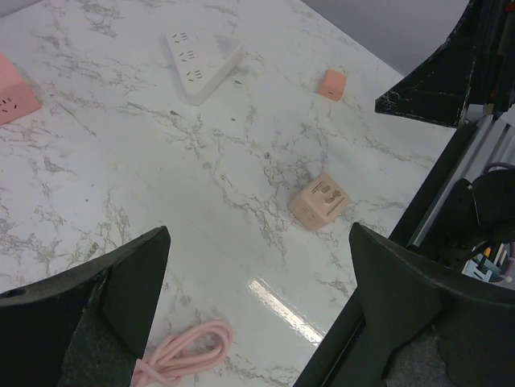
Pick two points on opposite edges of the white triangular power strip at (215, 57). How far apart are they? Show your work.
Actual size ≈ 11.3 cm
Edge pixels: (178, 70), (242, 49)
Size in the image = √((242 − 178)² + (70 − 49)²) = 67 px
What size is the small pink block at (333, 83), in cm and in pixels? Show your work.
Actual size ≈ 5.0 cm
Edge pixels: (327, 98), (338, 72)
Size in the image = √((338 − 327)² + (98 − 72)²) = 28 px
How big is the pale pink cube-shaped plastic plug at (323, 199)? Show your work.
Actual size ≈ 7.6 cm
Edge pixels: (300, 221), (339, 185)
Size in the image = √((339 − 300)² + (221 − 185)²) = 53 px
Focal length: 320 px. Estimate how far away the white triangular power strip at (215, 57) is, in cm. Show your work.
Depth = focal length × actual size / size in the image = 320 × 11.3 / 67 = 54.0 cm
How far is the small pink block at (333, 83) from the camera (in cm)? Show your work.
Depth = focal length × actual size / size in the image = 320 × 5.0 / 28 = 57.1 cm
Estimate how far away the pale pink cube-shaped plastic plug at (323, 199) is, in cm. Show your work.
Depth = focal length × actual size / size in the image = 320 × 7.6 / 53 = 45.9 cm
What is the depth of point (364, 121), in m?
0.573
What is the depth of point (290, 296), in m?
0.425
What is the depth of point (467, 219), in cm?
45.7
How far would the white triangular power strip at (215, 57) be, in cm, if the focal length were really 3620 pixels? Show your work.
Depth = focal length × actual size / size in the image = 3620 × 11.3 / 67 = 610.5 cm
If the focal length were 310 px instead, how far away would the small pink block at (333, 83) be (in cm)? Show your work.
Depth = focal length × actual size / size in the image = 310 × 5.0 / 28 = 55.4 cm
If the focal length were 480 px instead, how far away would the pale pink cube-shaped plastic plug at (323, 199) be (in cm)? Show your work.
Depth = focal length × actual size / size in the image = 480 × 7.6 / 53 = 68.8 cm
